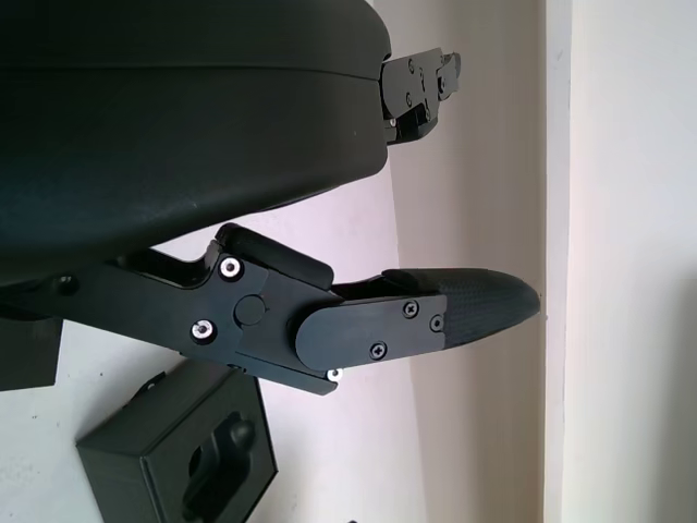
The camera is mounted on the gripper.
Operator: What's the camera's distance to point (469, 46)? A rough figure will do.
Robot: Point (469, 46) sits about 46cm away.
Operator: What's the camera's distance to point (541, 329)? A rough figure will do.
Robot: Point (541, 329) sits about 53cm away.
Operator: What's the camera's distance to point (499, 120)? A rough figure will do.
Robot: Point (499, 120) sits about 47cm away.
